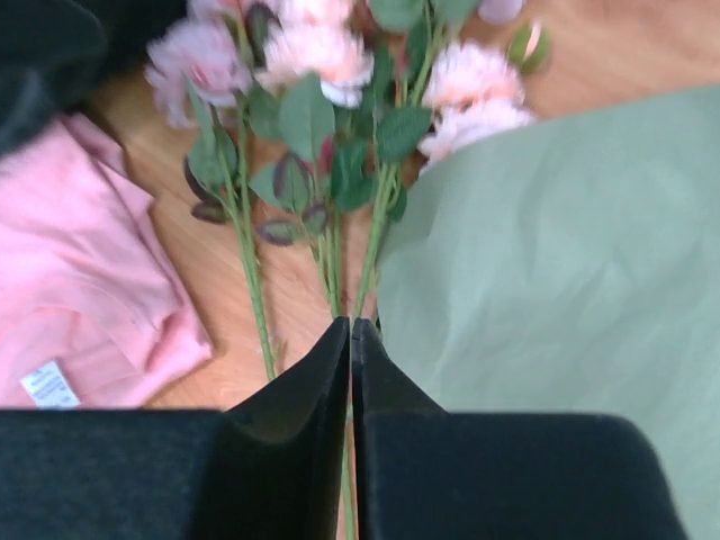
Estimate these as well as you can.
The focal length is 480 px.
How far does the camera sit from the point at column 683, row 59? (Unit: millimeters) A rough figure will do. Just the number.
307
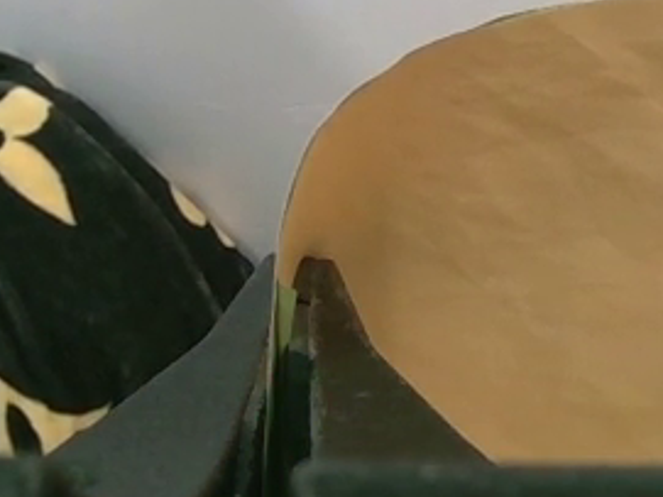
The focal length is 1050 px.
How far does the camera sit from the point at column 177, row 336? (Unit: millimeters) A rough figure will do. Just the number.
842
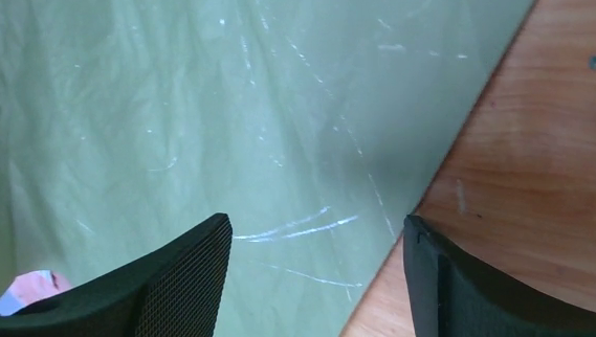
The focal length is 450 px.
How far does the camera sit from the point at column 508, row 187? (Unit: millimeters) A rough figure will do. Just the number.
121
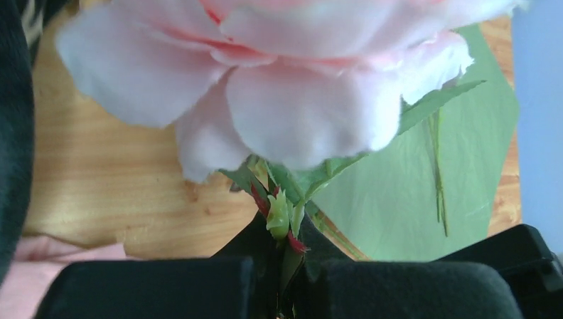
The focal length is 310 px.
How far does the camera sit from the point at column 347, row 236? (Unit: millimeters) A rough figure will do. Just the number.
426
